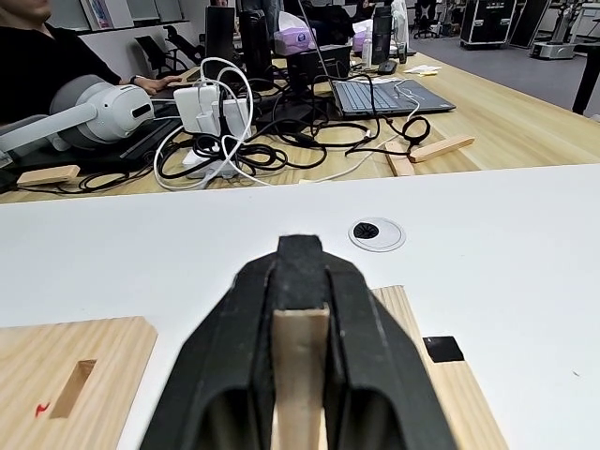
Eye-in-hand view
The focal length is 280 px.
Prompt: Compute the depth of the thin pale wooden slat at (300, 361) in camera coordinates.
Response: 7 centimeters

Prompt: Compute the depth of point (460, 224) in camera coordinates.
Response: 30 centimeters

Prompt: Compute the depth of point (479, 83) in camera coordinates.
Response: 80 centimeters

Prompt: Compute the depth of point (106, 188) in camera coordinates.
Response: 46 centimeters

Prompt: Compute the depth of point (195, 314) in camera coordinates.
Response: 24 centimeters

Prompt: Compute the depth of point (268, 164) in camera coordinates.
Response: 45 centimeters

